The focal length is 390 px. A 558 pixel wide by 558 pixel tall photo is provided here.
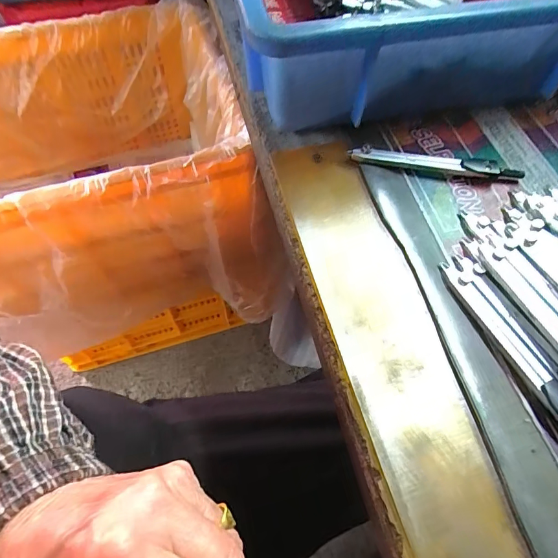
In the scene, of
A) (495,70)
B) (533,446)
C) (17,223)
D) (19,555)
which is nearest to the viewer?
(19,555)

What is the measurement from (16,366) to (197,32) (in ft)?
1.536

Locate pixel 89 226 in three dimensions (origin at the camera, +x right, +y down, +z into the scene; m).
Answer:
(-0.222, -0.062, 0.455)

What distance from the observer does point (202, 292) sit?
64.3 centimetres

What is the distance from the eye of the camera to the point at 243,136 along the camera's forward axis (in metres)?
0.450

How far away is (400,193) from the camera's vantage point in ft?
0.812

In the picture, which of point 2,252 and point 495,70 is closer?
point 495,70

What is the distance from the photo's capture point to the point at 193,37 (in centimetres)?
52.4

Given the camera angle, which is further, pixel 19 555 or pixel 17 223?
pixel 17 223

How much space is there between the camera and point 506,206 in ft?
0.820

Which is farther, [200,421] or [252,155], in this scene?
[252,155]

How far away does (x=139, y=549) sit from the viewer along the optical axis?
139 mm

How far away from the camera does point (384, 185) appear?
0.250 metres

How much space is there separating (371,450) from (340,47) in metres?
0.210

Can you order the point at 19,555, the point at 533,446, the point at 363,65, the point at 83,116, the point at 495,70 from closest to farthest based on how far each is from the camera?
the point at 19,555 → the point at 533,446 → the point at 363,65 → the point at 495,70 → the point at 83,116

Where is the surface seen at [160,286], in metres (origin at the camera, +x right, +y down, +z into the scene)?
(-0.188, 0.012, 0.619)

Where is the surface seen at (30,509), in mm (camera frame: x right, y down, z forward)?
(-107, 99, 168)

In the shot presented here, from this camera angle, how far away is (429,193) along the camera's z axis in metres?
0.252

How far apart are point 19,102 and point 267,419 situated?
25.36 inches

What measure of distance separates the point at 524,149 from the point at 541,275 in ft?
0.382

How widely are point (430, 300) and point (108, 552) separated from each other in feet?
0.589

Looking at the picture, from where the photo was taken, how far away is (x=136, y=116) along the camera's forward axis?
26.51 inches

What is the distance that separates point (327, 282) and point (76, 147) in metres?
0.661
